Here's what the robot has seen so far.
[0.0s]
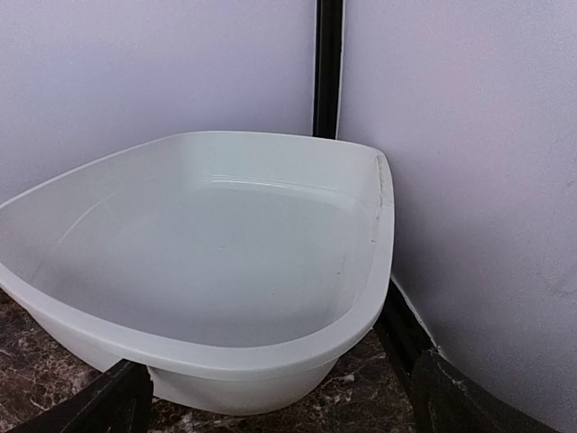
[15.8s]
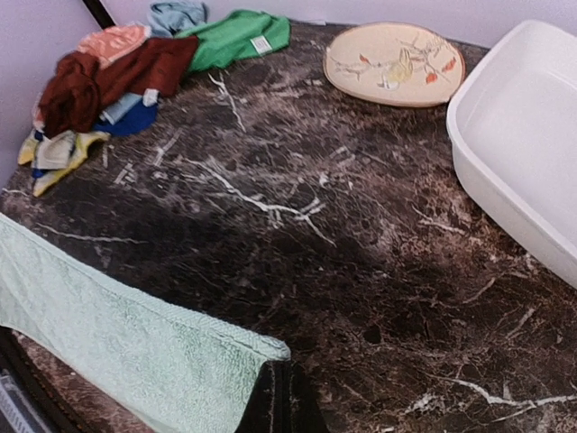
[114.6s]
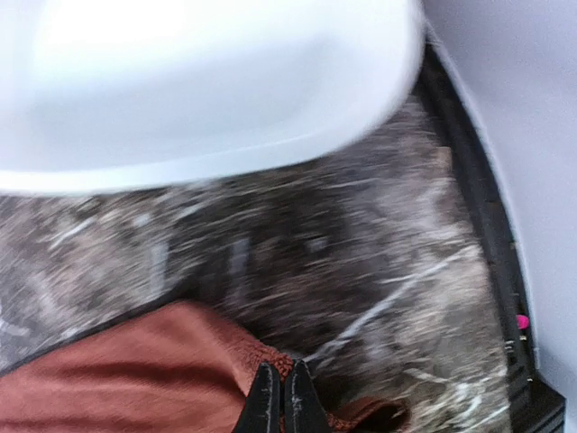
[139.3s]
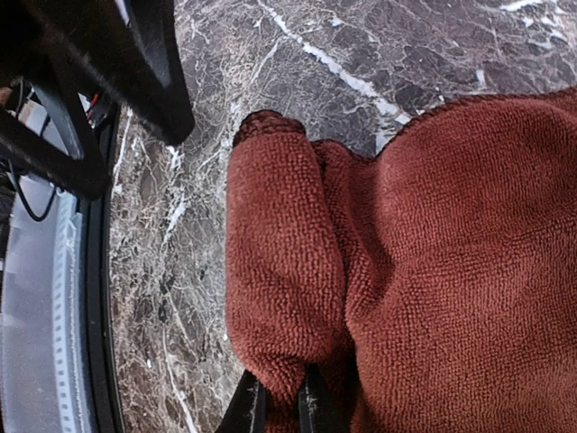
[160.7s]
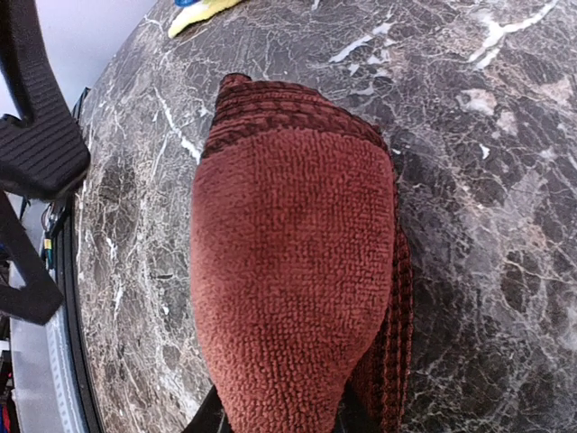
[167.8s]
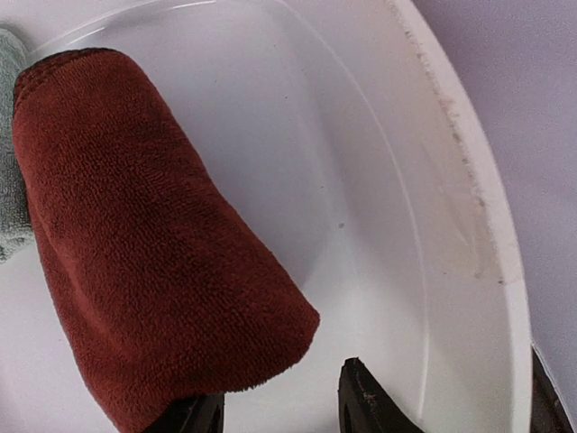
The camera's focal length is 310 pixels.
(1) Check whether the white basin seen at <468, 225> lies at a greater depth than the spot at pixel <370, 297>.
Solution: no
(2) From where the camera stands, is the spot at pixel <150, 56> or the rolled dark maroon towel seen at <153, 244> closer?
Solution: the rolled dark maroon towel seen at <153, 244>
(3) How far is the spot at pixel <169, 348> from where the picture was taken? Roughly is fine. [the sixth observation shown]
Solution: 68 millimeters
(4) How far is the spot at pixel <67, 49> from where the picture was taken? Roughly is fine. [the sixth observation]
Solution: 154 millimeters
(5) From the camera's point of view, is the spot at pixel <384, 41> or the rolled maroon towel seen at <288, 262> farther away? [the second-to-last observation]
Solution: the spot at pixel <384, 41>
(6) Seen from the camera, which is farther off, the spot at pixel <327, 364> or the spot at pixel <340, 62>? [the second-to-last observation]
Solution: the spot at pixel <340, 62>
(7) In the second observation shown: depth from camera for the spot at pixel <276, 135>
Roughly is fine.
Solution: 377 millimeters
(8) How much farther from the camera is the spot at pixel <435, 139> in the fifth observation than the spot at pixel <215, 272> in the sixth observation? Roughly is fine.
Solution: 33 millimeters
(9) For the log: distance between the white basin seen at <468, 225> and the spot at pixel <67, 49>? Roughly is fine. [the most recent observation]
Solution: 243 millimeters
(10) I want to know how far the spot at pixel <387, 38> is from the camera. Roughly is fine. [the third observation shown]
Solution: 108 millimeters
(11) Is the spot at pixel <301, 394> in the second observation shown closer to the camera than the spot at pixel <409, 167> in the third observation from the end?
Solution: yes
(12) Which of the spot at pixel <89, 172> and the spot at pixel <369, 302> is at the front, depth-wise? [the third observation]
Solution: the spot at pixel <89, 172>
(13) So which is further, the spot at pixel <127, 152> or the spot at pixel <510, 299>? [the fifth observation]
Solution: the spot at pixel <127, 152>
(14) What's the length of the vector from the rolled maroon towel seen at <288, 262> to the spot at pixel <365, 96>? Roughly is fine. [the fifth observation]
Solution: 99 millimeters
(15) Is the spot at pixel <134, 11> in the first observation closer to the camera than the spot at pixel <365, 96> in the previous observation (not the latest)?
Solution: no
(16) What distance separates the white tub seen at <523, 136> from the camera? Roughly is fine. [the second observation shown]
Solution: 291 millimeters
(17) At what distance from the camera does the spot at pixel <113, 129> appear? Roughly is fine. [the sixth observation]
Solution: 82 millimeters
